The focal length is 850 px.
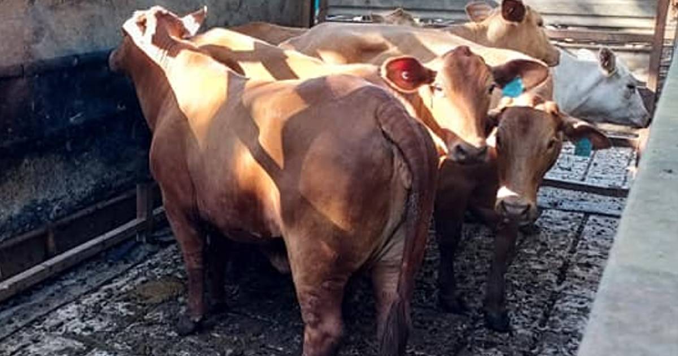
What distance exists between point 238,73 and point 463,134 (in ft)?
4.55

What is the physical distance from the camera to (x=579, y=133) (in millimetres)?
4219

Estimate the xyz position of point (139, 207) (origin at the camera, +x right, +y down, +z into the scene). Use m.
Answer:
(-1.20, 0.18, 5.12)

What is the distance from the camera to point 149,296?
4.37 metres

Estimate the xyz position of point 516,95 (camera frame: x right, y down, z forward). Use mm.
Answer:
(869, -405, 4148)

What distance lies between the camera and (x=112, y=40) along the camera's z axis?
15.8 ft

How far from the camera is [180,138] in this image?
3785mm

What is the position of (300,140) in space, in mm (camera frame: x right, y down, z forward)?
(-141, -135, 3092)

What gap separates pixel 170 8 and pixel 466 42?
1855mm

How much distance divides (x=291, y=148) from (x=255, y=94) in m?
0.47

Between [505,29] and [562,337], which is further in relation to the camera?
[505,29]

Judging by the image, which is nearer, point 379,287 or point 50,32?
point 379,287

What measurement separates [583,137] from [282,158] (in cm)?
182

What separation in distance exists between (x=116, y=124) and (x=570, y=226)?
303cm

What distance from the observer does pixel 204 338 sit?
3.94 meters

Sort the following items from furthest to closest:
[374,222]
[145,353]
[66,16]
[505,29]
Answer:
[505,29]
[66,16]
[145,353]
[374,222]

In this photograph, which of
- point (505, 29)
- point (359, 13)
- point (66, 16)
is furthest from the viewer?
point (359, 13)

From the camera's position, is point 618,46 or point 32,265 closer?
point 32,265

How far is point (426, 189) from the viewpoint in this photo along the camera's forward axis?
3.00m

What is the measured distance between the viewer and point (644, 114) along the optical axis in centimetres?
695

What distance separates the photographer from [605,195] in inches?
229

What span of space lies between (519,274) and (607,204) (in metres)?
1.69

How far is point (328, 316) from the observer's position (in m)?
3.09
